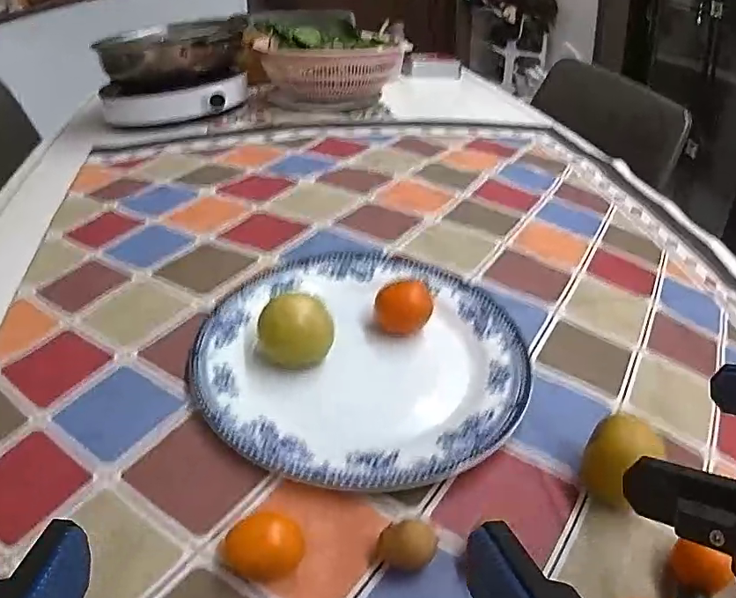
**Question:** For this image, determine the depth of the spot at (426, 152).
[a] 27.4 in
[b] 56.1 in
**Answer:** a

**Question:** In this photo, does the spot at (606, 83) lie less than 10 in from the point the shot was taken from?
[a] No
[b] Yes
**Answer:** a

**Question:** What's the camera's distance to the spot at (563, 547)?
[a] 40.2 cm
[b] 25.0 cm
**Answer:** b

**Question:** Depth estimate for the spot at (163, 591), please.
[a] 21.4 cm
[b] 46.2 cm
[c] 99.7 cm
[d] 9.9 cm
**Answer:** a

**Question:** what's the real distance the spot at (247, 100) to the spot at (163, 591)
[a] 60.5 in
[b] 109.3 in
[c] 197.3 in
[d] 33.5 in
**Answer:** d

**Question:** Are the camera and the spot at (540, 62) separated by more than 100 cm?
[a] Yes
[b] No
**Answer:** a

